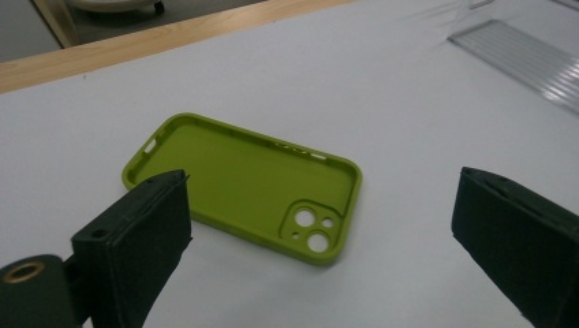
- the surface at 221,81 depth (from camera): 27.9 centimeters
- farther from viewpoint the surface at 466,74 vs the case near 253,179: The surface at 466,74
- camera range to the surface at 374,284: 16.7 centimeters
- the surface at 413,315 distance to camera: 15.7 centimeters
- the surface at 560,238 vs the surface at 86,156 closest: The surface at 560,238
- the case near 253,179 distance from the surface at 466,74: 24.3 centimeters
